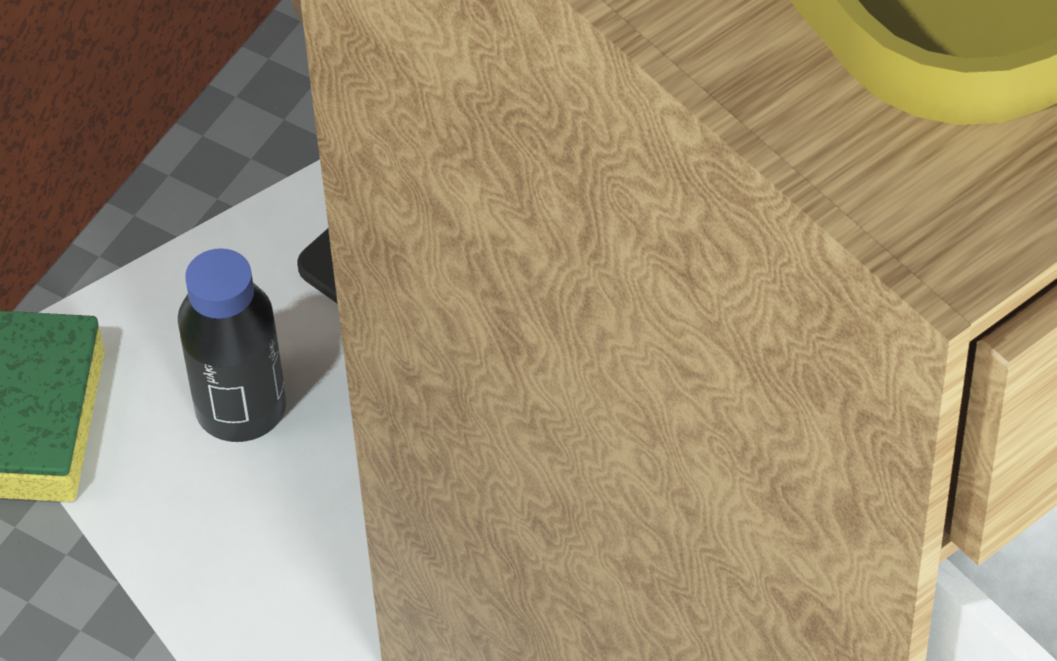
Between pixel column 616, row 439 and pixel column 443, row 563, the one that comes first in depth is pixel column 616, row 439.
Relative to the camera, pixel column 856, row 304 sits at a depth of 0.9 m.
Measured from the camera, the bottle at pixel column 230, row 349 is 1.5 m away.
From the lens, pixel column 344, row 406 is about 1.6 m away.
